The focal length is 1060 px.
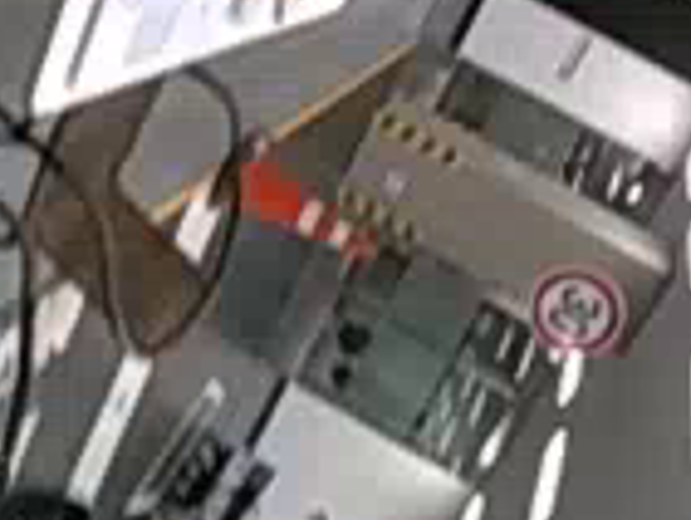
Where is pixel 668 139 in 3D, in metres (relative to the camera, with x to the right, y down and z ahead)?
(2.853, -1.066, 9.173)

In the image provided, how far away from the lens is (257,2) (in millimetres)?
1653

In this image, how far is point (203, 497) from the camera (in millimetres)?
8864

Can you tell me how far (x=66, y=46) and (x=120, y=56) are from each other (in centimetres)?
14.2

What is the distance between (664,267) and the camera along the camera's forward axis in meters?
7.625

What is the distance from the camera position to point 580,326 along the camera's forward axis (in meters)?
5.379

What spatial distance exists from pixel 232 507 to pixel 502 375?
134.57 inches

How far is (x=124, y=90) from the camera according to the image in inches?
84.72

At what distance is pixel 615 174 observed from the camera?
30.987 feet

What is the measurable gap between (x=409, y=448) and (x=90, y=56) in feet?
33.625

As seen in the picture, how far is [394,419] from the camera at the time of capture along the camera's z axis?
37.356 feet

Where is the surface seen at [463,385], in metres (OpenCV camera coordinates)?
(1.233, 1.276, 11.171)

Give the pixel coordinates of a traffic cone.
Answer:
[276, 188]

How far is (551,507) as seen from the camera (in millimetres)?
7542
